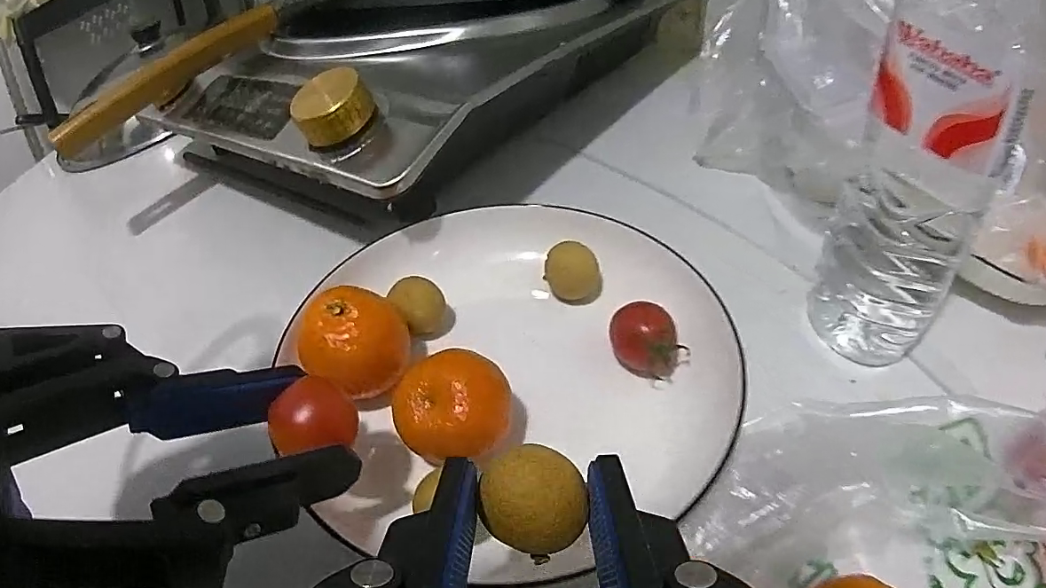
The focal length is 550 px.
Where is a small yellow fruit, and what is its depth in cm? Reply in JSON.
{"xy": [574, 278], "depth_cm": 23.5}
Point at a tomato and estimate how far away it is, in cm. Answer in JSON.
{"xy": [313, 413], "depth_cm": 15.0}
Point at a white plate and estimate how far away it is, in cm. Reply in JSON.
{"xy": [579, 405], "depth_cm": 20.8}
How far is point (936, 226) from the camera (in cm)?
16.5
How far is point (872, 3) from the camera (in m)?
0.175
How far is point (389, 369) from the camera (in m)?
0.198
